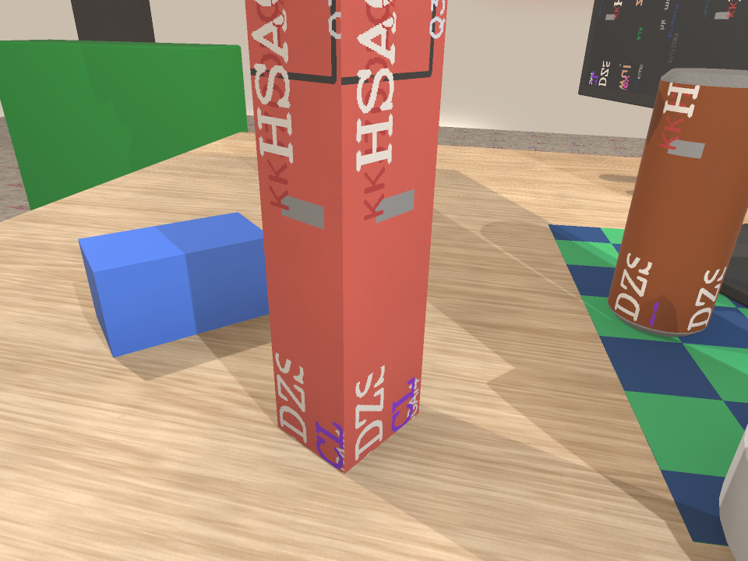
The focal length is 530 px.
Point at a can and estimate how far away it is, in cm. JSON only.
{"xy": [685, 203], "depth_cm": 25.7}
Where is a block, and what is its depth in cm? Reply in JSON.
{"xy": [175, 280], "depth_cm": 26.5}
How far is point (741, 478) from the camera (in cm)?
16.6
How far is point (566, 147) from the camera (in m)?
3.876
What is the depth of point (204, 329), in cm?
28.4
